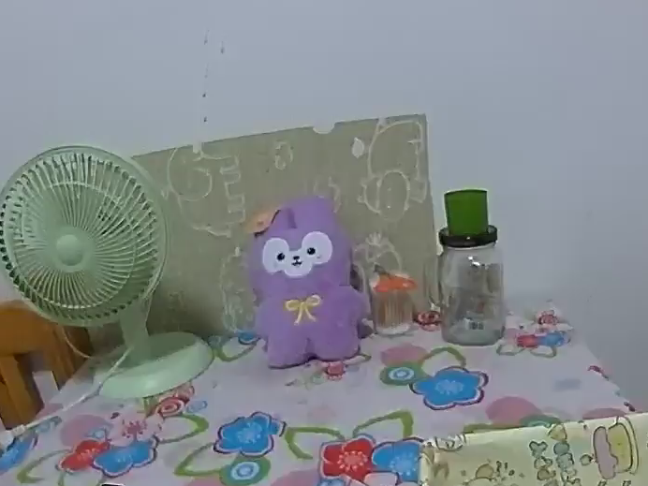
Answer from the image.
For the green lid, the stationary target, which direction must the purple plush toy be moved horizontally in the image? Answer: right
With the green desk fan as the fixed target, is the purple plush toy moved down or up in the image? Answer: up
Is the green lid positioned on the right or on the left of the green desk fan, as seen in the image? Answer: right
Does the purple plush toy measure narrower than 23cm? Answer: yes
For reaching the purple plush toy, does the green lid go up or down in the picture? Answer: down
